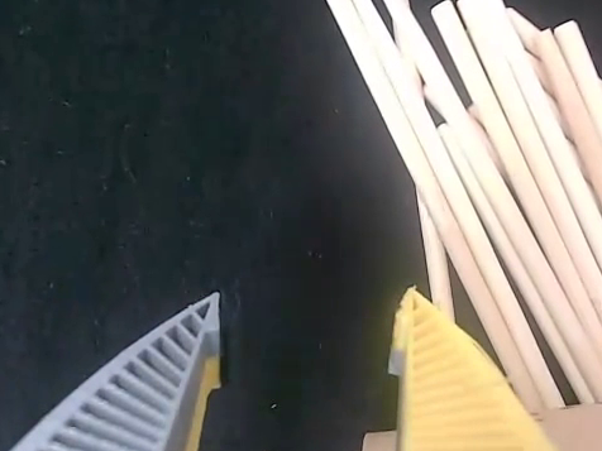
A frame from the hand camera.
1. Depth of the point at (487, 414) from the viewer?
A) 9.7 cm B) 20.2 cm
A
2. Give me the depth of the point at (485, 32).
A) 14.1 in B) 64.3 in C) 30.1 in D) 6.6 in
D
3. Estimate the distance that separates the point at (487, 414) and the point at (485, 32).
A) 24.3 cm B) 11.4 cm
B
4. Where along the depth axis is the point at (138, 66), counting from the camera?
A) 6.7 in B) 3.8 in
A
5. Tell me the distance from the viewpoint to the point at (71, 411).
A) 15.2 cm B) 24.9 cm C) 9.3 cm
C
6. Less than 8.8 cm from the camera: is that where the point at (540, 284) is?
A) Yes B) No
B
